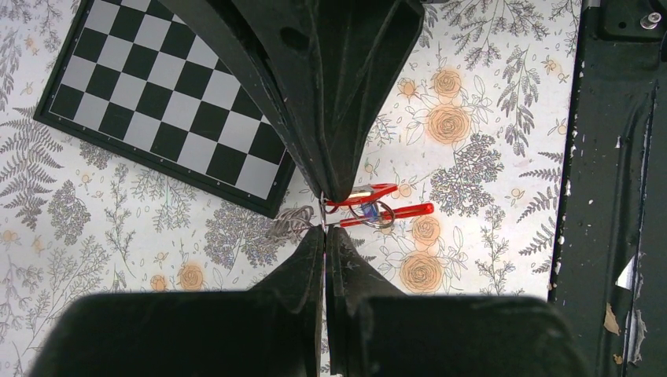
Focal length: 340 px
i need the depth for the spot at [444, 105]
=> About 33.2 centimetres.
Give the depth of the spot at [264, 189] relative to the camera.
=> Maybe 33.3 centimetres.
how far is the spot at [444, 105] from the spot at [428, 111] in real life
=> About 1.7 centimetres apart.
